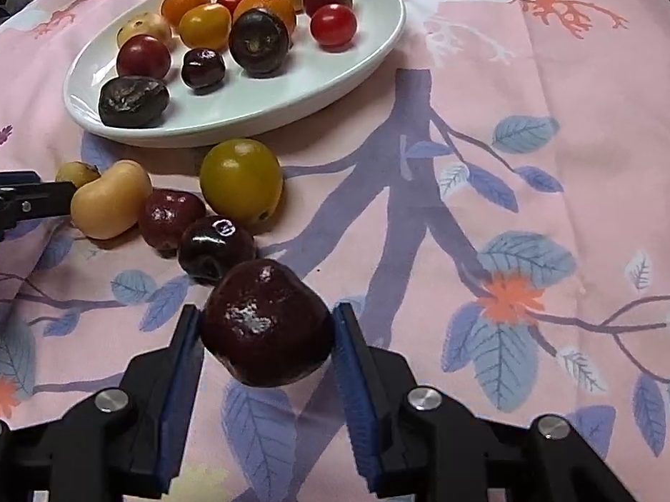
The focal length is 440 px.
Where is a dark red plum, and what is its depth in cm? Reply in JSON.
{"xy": [266, 334], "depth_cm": 10.4}
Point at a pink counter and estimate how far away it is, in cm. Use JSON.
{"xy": [598, 169], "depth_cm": 18.1}
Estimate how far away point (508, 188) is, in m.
0.189
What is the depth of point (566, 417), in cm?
11.3
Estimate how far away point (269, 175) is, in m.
0.196
